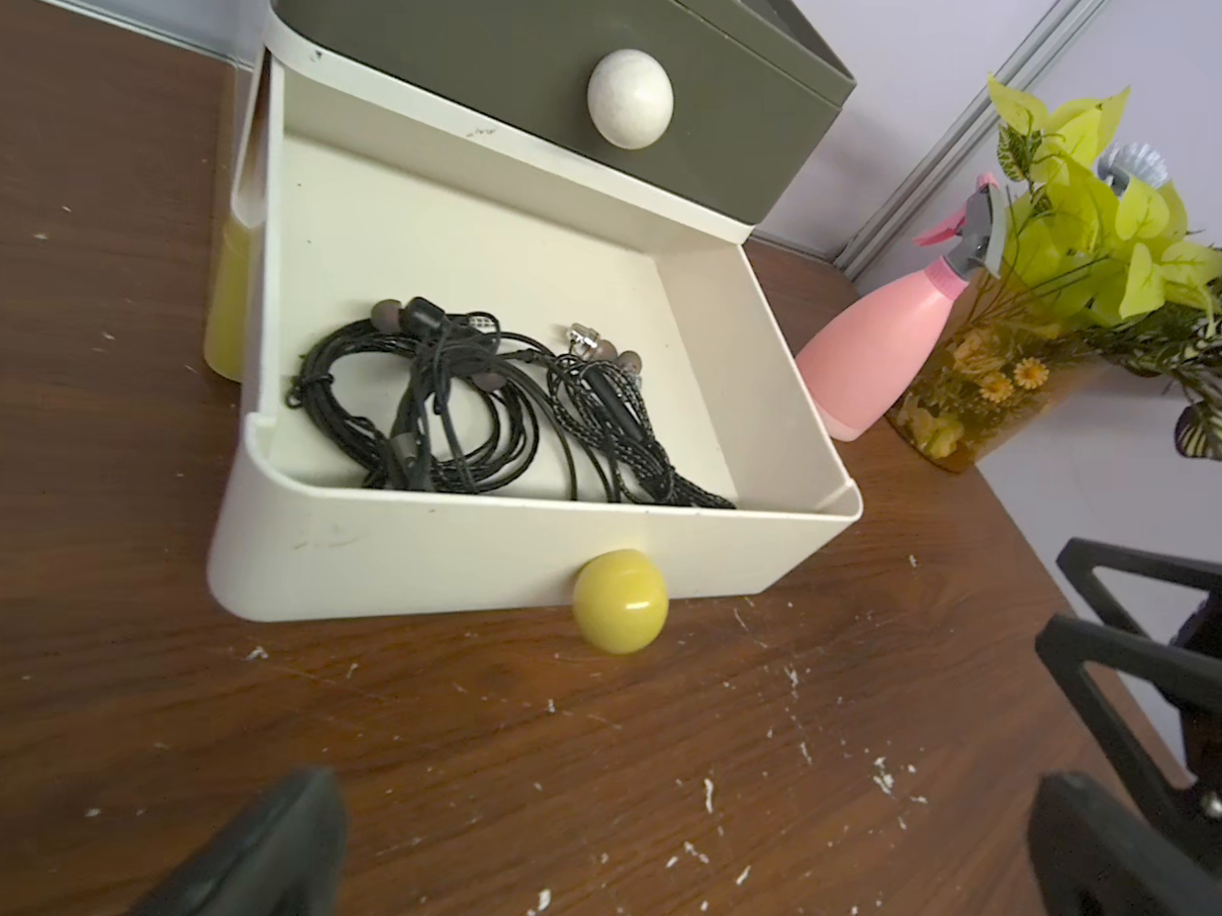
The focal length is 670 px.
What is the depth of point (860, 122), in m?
0.702
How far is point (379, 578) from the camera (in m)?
0.168
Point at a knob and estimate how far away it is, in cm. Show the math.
Pixel: (632, 98)
Edges: (590, 112), (671, 85)
Apparent size = √((671 - 590)² + (112 - 85)²) = 85 px
Actual size ≈ 2.9 cm
Distance from the camera = focal length × actual size / apparent size = 670 × 2.9 / 85 = 22.9 cm
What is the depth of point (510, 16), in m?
0.205
